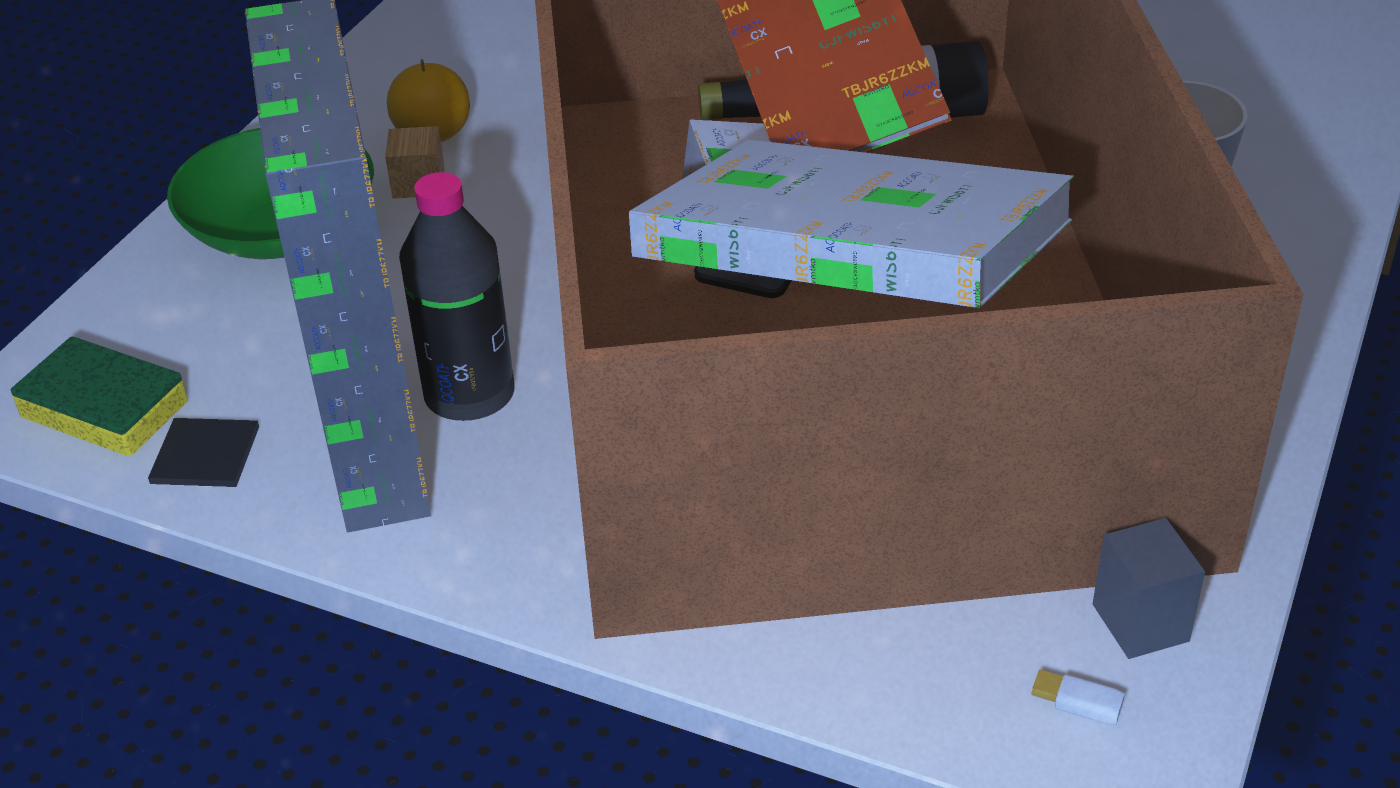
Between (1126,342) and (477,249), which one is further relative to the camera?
(477,249)

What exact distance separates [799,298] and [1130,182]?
25.3 cm

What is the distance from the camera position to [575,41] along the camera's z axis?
4.997ft

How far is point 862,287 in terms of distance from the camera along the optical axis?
105.9cm

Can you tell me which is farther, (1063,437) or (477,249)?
(477,249)

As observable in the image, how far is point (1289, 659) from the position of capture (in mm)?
1941

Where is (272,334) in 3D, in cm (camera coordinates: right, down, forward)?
(-31.2, -4.3, 135.3)

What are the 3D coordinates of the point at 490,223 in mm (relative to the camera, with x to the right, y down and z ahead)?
(-163, -133, 1447)

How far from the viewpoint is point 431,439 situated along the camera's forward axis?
49.72 inches

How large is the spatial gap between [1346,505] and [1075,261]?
88.3 centimetres

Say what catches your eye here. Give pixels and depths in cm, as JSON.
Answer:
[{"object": "box", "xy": [336, 260], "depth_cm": 105.9}, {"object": "block", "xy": [1147, 588], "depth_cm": 106.0}]

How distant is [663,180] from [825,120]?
0.249 m

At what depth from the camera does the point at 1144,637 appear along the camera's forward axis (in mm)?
1091

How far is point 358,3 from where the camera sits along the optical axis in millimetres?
3027

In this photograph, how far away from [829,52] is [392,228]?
15.11 inches

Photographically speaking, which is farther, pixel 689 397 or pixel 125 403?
pixel 125 403

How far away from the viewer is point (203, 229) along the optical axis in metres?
1.425

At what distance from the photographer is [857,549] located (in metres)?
1.098
